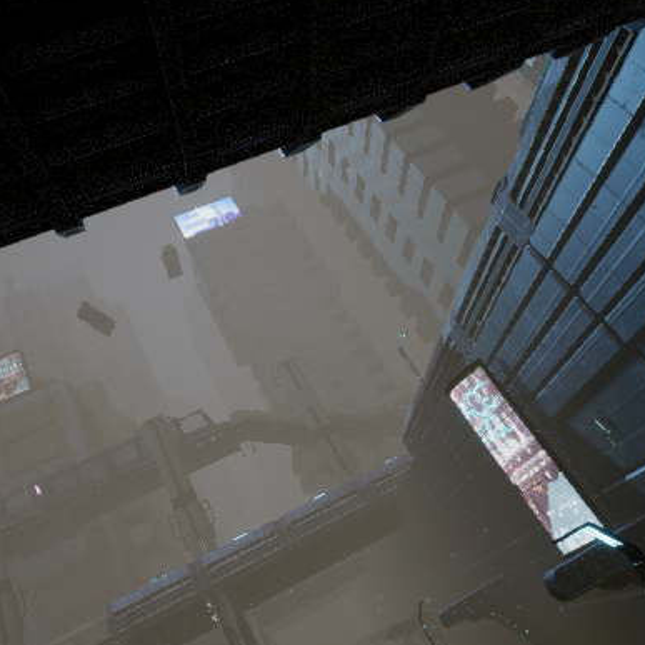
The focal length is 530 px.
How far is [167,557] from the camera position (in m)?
68.7

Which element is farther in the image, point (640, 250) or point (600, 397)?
point (600, 397)

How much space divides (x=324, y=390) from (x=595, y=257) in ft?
184

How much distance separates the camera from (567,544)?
691 inches

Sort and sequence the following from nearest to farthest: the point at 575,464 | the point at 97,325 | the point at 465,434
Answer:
the point at 575,464 < the point at 465,434 < the point at 97,325

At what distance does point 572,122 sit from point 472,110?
39449mm

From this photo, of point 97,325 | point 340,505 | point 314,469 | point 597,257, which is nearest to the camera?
point 597,257

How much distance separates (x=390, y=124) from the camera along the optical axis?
4763cm

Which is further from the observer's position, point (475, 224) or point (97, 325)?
point (97, 325)

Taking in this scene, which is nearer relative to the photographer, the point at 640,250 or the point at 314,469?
the point at 640,250

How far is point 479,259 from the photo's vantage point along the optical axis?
58.3ft

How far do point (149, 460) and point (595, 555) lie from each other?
43.5 metres

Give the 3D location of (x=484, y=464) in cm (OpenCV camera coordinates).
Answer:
(653, 583, 2175)

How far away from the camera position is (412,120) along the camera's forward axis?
47.9 meters

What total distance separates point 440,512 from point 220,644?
3159cm

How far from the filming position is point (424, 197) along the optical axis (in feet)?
152

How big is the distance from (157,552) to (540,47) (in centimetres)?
6739

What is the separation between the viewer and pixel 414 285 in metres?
52.8

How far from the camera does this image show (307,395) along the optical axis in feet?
167

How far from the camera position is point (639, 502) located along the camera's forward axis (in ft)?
47.5

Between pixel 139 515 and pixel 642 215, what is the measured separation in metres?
62.3

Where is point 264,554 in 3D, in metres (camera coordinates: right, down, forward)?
(-3.75, 14.82, 32.72)

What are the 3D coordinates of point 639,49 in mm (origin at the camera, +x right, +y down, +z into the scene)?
(5591, -4802, 10279)
